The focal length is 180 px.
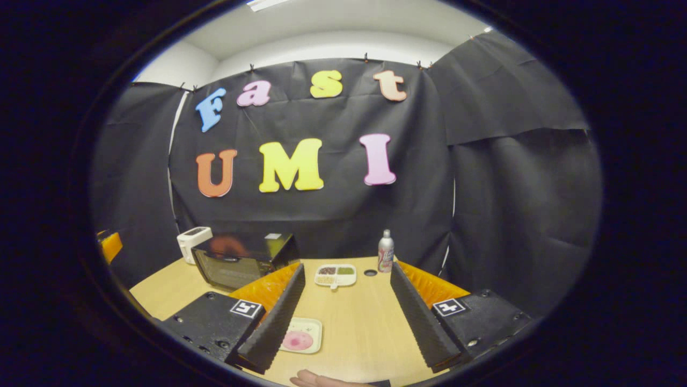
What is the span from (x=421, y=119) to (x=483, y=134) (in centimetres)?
40.4

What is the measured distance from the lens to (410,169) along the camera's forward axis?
0.899 m

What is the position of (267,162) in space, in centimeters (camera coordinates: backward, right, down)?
(-85.7, -42.5, -21.9)

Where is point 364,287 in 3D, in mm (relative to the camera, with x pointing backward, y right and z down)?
(-548, 71, 374)

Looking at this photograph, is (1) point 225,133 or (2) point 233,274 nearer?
(2) point 233,274

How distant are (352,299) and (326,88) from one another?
1.195 m

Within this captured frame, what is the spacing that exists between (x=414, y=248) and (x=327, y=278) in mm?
564

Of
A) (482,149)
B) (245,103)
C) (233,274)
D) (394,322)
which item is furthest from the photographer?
(245,103)

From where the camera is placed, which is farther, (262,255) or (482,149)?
(482,149)

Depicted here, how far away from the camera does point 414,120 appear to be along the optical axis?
87.7 centimetres

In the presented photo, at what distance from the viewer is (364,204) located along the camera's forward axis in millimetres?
896

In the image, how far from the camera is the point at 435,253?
919 mm

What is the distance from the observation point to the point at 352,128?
2.847 ft

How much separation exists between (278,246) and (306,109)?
0.818 metres

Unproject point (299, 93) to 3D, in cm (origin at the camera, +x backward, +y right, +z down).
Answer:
(-83.8, -27.6, -71.6)

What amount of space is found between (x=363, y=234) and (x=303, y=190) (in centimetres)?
41.5

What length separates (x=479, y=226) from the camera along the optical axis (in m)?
0.677

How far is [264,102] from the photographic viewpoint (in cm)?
81.1

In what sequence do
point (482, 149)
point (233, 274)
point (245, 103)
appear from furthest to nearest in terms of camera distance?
1. point (245, 103)
2. point (482, 149)
3. point (233, 274)

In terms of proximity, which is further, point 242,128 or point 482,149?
point 242,128

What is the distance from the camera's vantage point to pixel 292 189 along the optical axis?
2.892ft

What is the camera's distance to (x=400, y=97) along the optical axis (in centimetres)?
86.4

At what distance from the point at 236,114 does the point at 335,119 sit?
2.112ft
